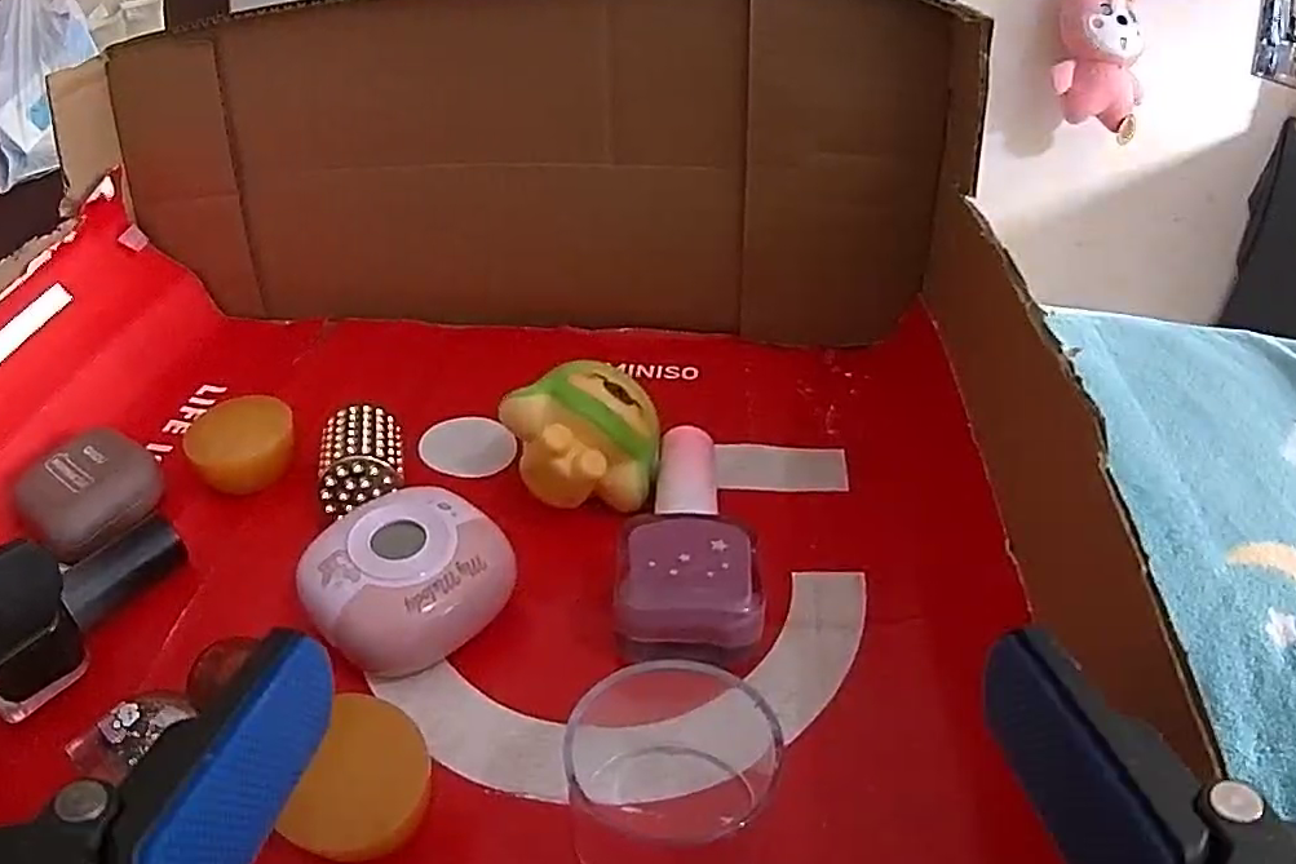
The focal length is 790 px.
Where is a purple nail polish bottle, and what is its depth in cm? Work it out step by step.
Location: (691, 597)
Opposite edges: (619, 545), (755, 545)
Size in pixels = 755 - 619 = 136 px
Physical size ~ 3.2 cm
Distance from the camera = focal length * physical size / size in pixels = 790 * 3.2 / 136 = 18.6 cm
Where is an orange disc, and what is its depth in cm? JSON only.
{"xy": [362, 796], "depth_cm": 13.0}
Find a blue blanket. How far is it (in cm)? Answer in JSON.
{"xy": [1287, 545], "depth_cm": 20.6}
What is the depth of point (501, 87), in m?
0.259
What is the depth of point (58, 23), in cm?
62.6
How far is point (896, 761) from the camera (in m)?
0.155
